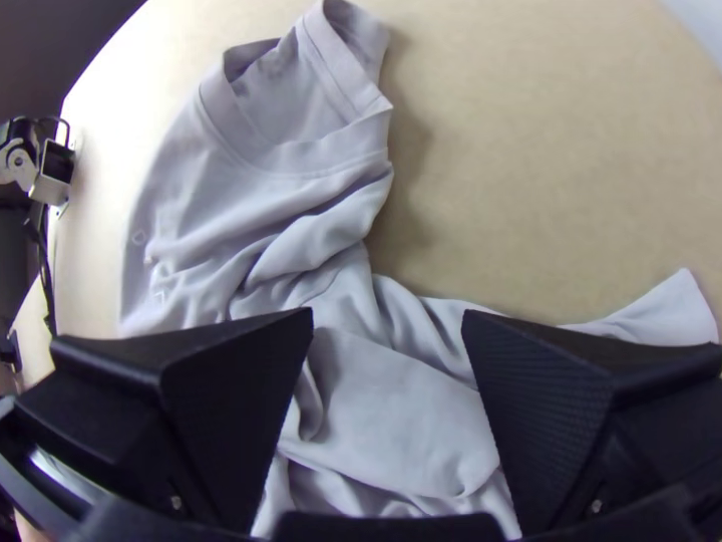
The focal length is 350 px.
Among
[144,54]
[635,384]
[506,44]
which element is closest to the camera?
[635,384]

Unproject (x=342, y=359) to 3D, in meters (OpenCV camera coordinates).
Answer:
(-0.009, 0.042, 0.161)

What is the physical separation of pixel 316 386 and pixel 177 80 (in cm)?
31.1

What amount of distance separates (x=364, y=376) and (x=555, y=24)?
0.246 metres

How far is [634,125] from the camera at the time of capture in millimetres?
140

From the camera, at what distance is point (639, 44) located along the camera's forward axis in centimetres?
13.5

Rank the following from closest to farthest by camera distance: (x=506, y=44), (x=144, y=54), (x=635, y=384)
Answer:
(x=635, y=384) < (x=506, y=44) < (x=144, y=54)

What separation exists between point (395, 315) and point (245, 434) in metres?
0.102

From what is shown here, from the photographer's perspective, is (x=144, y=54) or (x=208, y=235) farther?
(x=144, y=54)

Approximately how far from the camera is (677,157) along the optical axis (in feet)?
0.423

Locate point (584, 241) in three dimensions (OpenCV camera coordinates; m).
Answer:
(0.114, -0.012, 0.150)

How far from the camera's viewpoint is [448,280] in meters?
0.173

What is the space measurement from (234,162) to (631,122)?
0.237 meters

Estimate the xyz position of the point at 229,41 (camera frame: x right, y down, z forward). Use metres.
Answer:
(-0.129, -0.208, 0.252)

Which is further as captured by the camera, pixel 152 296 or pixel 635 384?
pixel 152 296

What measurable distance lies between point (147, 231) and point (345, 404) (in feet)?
0.509

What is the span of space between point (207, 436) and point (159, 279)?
151mm

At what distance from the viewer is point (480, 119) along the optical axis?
0.566 feet

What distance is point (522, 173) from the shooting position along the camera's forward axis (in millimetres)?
163

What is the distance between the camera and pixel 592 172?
0.150 meters

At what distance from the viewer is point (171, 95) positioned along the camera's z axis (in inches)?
10.65

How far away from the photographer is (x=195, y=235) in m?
0.181

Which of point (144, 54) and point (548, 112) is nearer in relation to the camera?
point (548, 112)
